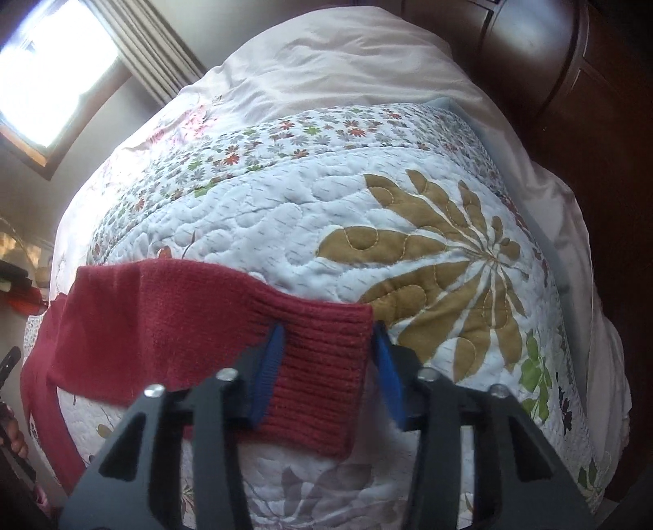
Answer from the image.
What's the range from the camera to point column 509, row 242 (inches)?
Maybe 5.2 inches.

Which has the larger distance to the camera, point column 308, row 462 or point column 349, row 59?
Probably point column 349, row 59.

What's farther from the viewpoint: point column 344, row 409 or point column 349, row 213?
That would be point column 349, row 213.

